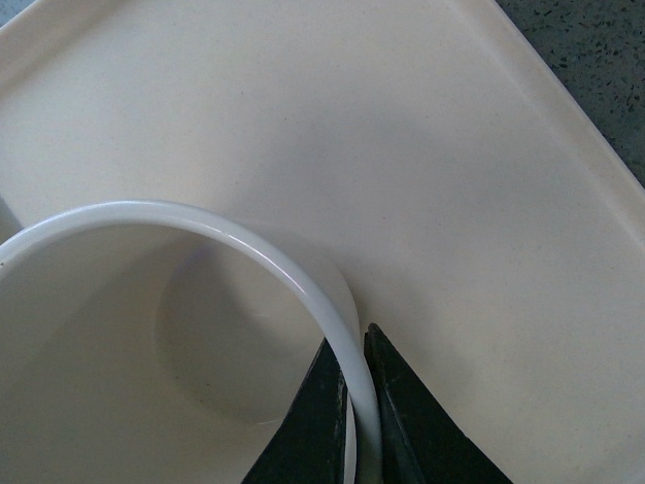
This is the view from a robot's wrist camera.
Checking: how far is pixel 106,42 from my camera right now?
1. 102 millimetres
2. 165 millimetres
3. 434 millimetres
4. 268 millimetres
2
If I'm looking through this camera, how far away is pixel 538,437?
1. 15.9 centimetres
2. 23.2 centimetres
1
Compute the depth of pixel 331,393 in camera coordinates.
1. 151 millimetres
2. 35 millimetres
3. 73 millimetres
3
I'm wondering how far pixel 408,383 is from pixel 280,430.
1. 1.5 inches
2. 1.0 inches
2
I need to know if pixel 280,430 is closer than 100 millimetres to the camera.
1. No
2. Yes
2
